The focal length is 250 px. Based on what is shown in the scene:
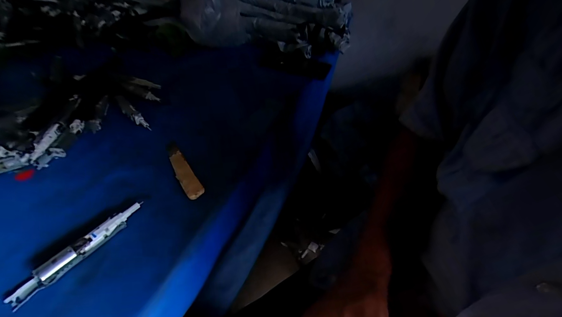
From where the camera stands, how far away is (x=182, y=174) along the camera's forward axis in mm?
351

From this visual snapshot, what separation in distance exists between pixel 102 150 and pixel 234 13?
15.24 inches

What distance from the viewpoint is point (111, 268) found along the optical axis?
0.874 ft

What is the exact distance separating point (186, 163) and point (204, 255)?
5.16 inches

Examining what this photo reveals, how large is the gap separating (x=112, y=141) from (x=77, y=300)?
0.231m

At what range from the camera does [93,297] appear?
247 millimetres

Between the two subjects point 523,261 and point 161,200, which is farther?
point 161,200

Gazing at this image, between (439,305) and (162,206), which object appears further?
(162,206)

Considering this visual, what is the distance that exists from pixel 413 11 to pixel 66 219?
3.419 feet

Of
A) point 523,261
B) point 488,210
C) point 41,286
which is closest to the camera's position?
point 523,261

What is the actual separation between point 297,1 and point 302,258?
795mm

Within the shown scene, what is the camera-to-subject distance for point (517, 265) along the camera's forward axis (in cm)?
19.4

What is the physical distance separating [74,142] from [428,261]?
1.662ft

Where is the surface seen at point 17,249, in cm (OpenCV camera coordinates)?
(-28.9, 10.0, 27.9)

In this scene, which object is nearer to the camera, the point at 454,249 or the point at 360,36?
the point at 454,249

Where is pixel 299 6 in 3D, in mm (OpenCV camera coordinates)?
(44, -359, 601)

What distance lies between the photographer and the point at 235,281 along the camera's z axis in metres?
0.560

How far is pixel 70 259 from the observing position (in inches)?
10.11

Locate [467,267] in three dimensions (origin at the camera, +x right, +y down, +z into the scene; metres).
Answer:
(0.175, 0.103, 0.239)

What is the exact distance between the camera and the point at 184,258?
0.931 ft

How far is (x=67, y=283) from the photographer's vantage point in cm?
25.3

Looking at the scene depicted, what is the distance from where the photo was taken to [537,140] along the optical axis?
181 millimetres

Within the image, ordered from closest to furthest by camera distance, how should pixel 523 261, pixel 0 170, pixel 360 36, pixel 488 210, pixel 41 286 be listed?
pixel 523 261 < pixel 488 210 < pixel 41 286 < pixel 0 170 < pixel 360 36
